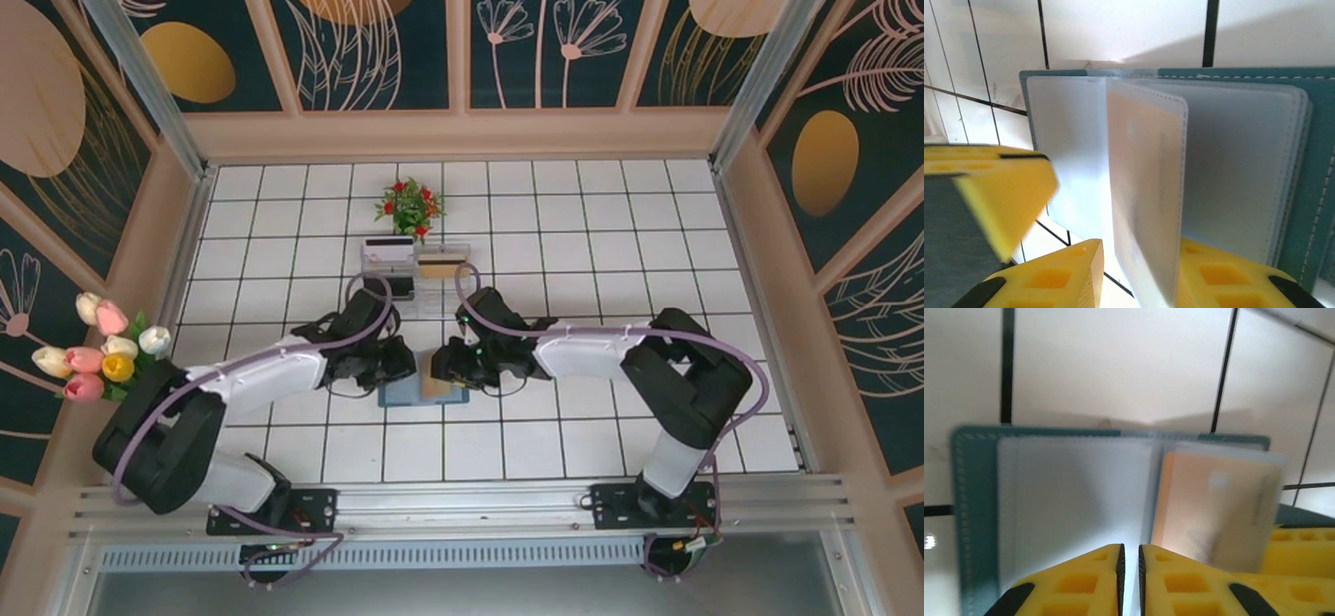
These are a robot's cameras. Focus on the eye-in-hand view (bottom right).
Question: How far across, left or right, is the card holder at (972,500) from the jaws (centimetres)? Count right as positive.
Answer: -5.3

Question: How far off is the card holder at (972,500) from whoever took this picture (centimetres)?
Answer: 8.3

